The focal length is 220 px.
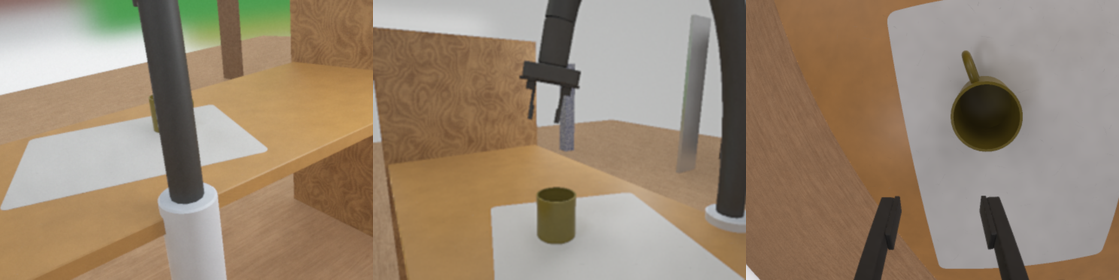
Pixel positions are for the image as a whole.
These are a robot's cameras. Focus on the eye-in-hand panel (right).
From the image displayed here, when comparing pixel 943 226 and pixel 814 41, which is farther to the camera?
pixel 943 226

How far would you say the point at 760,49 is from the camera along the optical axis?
1046 millimetres

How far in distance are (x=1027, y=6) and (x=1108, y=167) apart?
282mm

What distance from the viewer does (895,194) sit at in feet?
1.271

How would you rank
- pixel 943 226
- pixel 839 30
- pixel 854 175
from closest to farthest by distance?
pixel 839 30 → pixel 943 226 → pixel 854 175

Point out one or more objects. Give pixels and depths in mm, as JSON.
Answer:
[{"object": "mug", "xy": [985, 111], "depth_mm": 301}]

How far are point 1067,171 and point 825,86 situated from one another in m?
0.421

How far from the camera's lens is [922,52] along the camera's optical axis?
29.4 cm

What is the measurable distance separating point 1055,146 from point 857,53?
0.329 metres

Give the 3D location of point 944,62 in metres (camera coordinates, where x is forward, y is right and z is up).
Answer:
(0.293, 0.016, 0.106)

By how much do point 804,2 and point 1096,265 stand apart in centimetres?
81.0

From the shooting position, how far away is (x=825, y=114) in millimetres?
361

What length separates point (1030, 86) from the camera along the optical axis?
279 millimetres

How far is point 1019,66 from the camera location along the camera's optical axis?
0.274 metres

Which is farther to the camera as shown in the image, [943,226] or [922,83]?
[943,226]

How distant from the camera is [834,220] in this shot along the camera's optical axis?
136.4 cm

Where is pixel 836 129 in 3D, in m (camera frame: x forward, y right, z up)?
(0.367, -0.167, 0.018)

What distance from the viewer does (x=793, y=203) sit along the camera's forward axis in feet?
4.661
